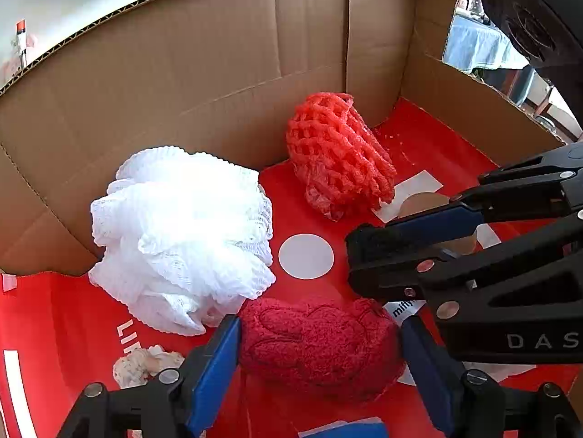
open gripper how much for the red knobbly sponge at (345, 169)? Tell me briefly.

I'd say 5.3 cm.

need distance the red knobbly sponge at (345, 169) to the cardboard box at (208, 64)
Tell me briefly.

They're about 9.5 cm apart.

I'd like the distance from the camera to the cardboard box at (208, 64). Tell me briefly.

11.4 cm.

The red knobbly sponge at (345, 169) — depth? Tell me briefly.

Depth: 15.0 cm.

